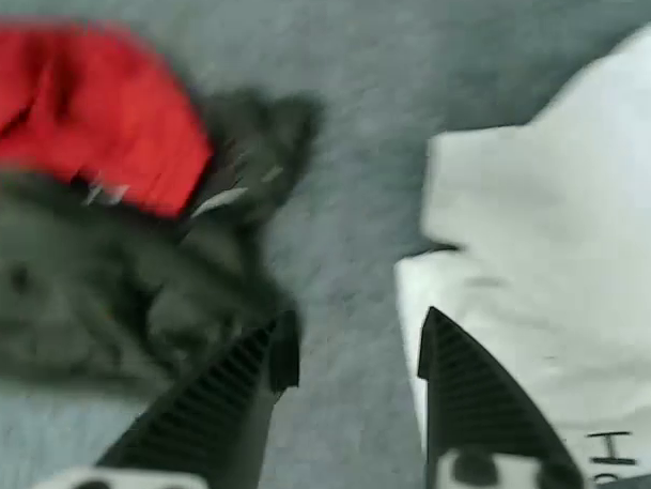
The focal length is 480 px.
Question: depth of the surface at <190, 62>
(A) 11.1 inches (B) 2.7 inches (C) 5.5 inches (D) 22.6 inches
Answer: A

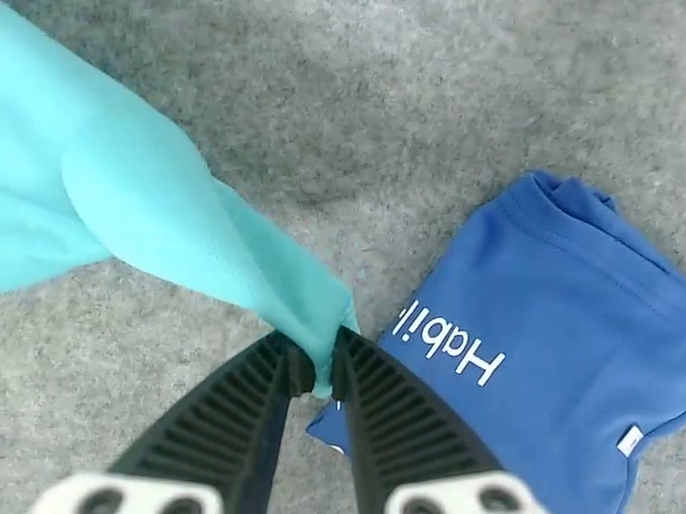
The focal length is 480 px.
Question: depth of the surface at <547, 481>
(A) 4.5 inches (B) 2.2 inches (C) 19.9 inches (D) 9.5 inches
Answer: D

